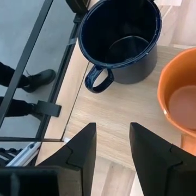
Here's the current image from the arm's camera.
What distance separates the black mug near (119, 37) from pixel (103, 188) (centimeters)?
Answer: 25.0 cm
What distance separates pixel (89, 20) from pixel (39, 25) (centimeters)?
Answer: 6.8 cm
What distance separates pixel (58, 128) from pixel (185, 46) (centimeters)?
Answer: 27.9 cm
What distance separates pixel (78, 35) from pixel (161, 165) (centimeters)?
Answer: 19.2 cm
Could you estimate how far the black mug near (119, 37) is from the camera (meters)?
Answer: 0.281 m
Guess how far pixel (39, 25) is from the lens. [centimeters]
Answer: 19.3 cm
